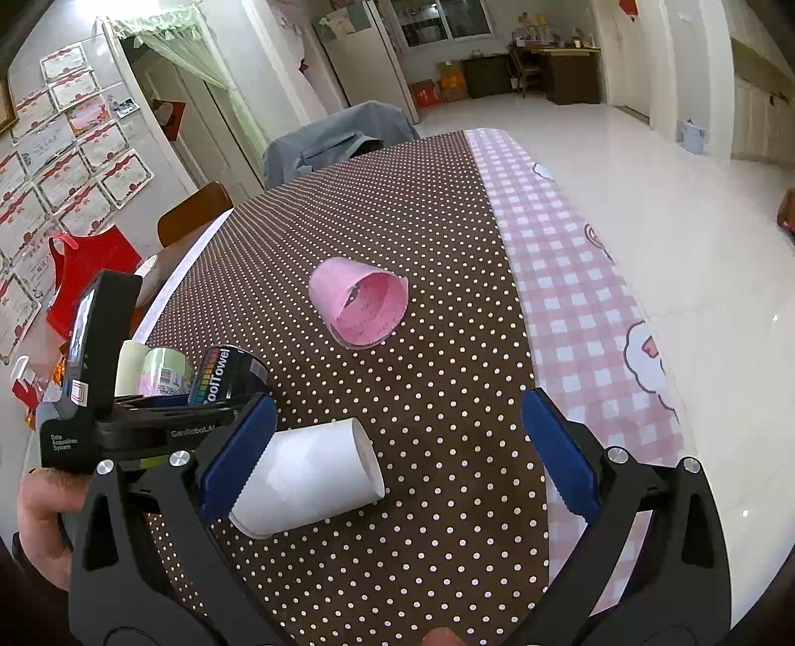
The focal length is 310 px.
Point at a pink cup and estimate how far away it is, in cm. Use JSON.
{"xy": [360, 306], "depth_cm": 23.7}
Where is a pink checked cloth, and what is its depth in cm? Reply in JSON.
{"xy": [572, 279], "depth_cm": 23.1}
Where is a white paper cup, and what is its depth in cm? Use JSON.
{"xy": [308, 477], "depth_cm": 13.8}
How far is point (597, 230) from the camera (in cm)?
122.8
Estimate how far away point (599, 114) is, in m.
2.233
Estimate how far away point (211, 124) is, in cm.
169.8
